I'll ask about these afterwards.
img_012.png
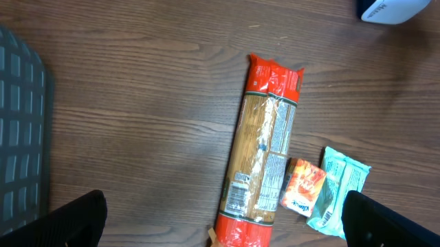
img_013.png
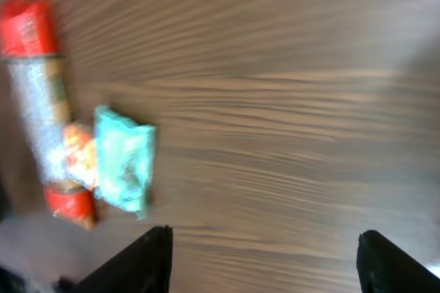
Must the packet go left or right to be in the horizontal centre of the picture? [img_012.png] Left
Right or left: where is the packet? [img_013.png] Left
